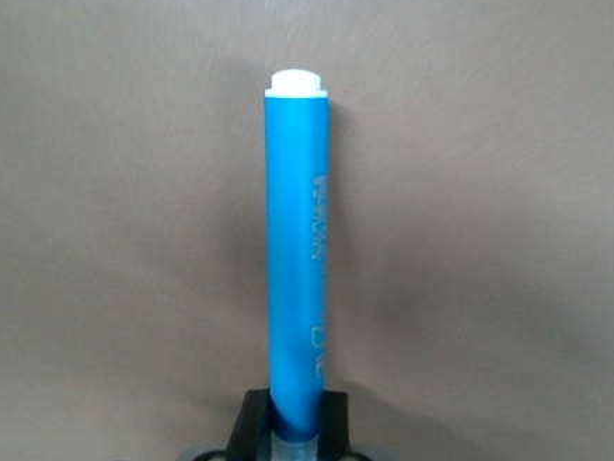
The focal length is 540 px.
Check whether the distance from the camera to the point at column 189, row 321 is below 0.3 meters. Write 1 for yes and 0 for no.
1

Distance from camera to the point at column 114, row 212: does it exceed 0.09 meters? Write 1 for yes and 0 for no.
1

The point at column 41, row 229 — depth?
approximately 0.175 meters

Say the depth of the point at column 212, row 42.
approximately 0.158 meters

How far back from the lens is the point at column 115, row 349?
approximately 0.180 meters

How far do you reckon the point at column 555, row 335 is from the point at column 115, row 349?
approximately 0.140 meters

